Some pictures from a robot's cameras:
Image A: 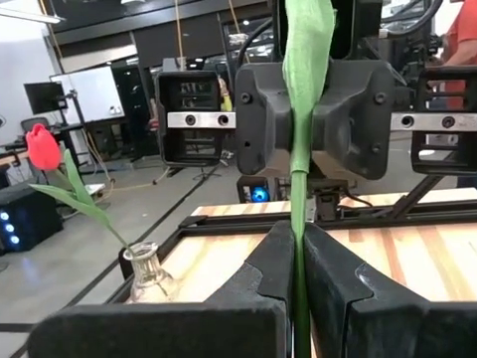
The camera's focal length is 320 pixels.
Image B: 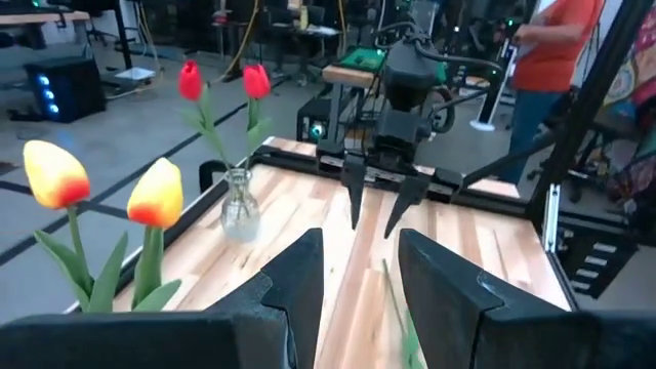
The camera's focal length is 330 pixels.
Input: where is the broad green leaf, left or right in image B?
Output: Left
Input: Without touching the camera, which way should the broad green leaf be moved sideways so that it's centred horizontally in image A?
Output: Right
